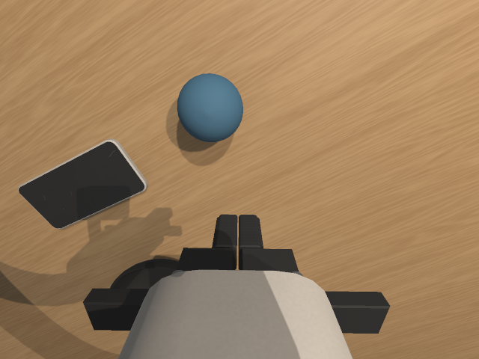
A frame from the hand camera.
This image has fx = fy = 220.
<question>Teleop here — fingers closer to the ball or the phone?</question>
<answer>The ball.</answer>
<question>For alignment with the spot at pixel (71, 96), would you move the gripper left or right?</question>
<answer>Left.</answer>
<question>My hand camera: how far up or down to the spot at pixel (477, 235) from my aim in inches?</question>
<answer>Down: 5.8 in.</answer>
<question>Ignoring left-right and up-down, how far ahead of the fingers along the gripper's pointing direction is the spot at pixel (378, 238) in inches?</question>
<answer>6.9 in.</answer>
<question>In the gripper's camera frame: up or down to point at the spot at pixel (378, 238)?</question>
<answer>Down.</answer>
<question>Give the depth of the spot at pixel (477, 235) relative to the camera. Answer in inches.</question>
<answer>13.4 in.</answer>
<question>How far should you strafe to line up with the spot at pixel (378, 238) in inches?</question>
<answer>Right: 8.4 in.</answer>
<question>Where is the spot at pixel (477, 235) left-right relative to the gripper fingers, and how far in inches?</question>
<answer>Right: 14.4 in.</answer>
